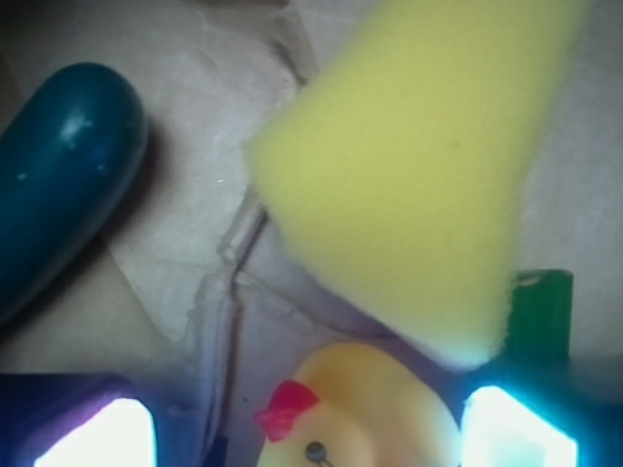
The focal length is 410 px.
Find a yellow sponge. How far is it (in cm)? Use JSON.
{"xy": [389, 172], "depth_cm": 7.8}
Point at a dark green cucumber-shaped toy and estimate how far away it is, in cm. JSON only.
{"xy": [61, 168], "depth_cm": 6.5}
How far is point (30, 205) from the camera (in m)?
0.065
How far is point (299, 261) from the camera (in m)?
0.080
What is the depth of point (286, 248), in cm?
8.1
